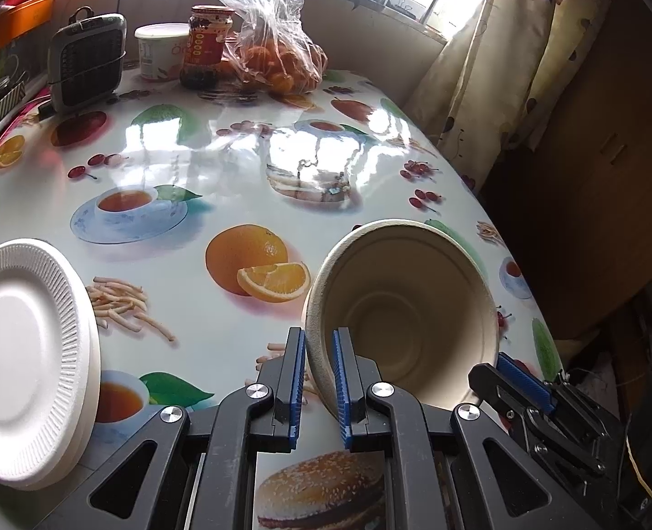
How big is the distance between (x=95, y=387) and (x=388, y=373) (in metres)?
0.185

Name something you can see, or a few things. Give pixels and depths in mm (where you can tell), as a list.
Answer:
- white tub (158, 49): 272 mm
- beige paper bowl (404, 319): 193 mm
- red-label jar (204, 45): 277 mm
- small black heater (87, 61)

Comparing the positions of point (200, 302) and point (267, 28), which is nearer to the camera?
point (200, 302)

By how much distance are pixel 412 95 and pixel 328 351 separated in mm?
849

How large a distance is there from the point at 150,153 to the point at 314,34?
540 mm

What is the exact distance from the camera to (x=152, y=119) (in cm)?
26.3

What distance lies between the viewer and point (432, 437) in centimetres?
6.5

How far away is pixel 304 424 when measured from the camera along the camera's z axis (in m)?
0.157

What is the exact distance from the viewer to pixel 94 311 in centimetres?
14.1

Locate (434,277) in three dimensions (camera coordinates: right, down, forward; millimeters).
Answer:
(76, 9, 186)

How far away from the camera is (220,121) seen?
0.299 m

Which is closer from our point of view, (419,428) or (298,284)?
(419,428)

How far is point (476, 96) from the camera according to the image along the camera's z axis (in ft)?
1.566

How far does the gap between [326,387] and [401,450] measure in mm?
66

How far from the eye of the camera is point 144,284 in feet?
0.547

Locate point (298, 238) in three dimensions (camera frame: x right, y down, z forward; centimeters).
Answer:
(-2.3, -2.3, 23.9)

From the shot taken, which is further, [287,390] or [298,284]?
[298,284]

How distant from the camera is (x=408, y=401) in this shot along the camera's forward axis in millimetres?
73
